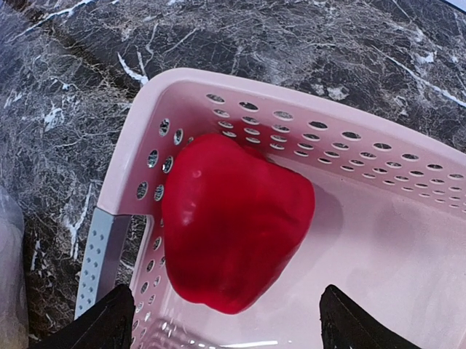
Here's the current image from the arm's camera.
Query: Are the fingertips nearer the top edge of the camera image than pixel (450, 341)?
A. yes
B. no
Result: A
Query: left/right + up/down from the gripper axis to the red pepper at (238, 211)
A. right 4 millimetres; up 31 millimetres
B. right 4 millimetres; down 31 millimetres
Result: A
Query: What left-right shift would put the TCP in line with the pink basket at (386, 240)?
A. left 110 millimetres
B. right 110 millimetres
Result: B
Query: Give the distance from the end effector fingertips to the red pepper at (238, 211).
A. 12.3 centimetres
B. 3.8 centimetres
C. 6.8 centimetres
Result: B
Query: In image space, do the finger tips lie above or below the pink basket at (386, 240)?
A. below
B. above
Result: A
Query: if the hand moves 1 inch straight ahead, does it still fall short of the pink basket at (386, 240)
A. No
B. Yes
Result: B
